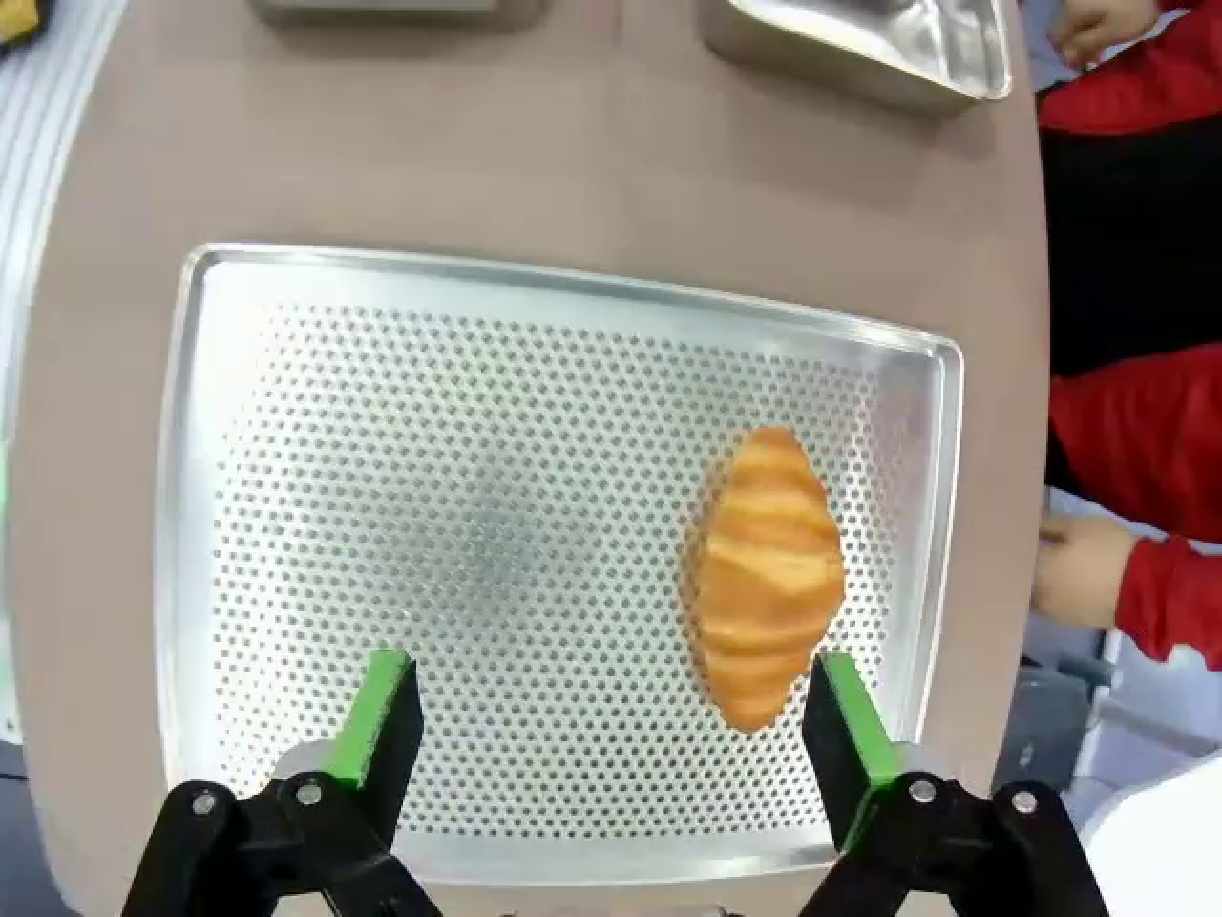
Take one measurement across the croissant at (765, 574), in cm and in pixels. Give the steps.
True size ≈ 12.0 cm
Endpoints: (715, 704), (808, 465)
Apparent size = √((808 - 715)² + (704 - 465)²) = 256 px
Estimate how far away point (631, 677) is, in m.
0.328
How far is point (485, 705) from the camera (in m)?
0.316
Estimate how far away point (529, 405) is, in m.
0.318
